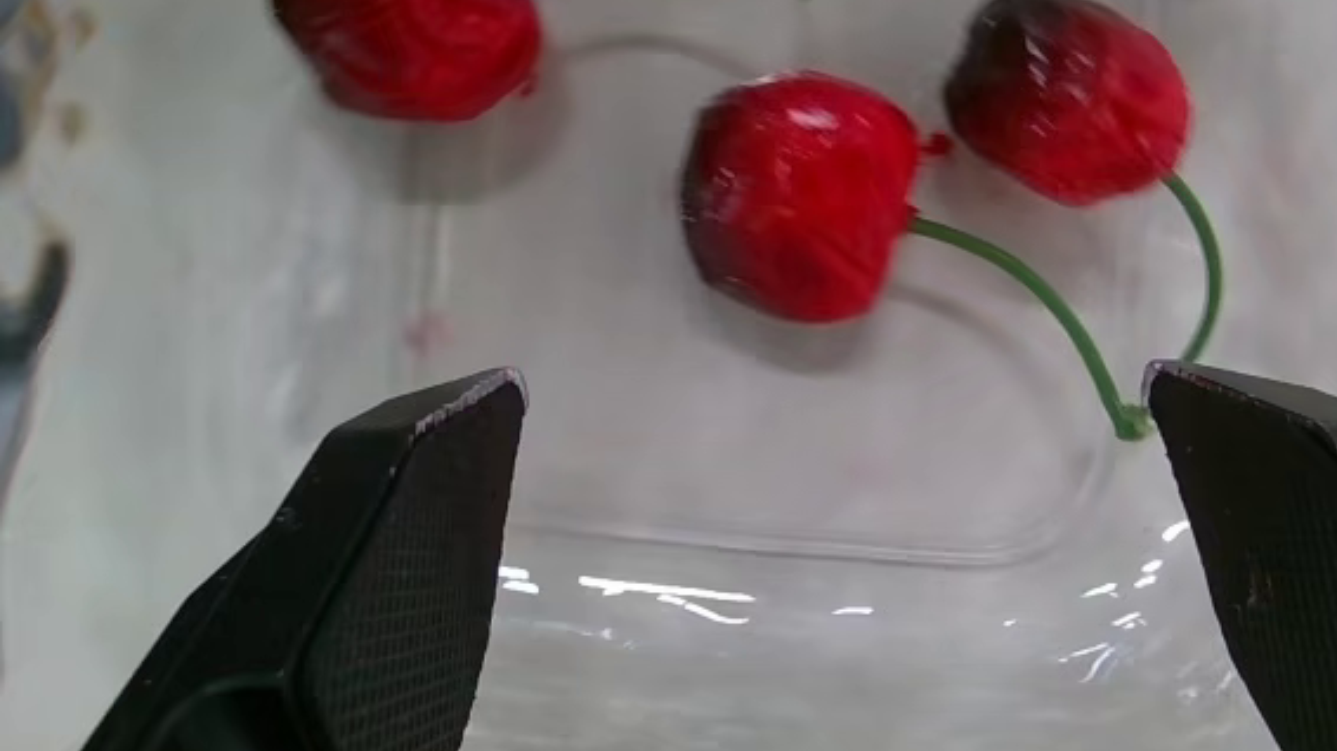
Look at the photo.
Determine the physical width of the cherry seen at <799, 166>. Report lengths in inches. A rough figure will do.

1 inch.

